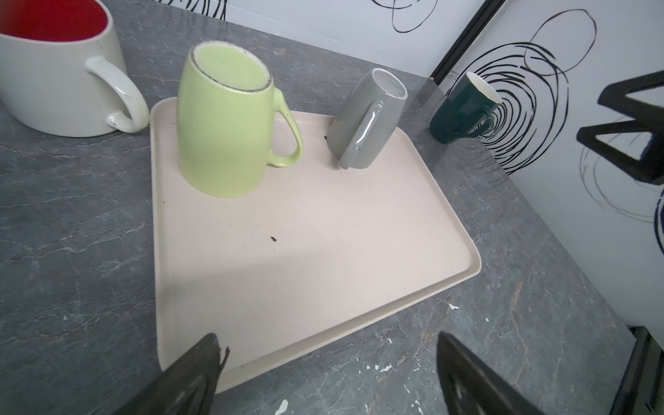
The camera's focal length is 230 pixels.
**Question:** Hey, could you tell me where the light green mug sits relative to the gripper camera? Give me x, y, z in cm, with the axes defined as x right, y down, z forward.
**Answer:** (-7.0, -7.4, 16.3)

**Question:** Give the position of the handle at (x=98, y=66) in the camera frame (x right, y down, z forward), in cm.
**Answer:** (-16.9, -9.8, 16.9)

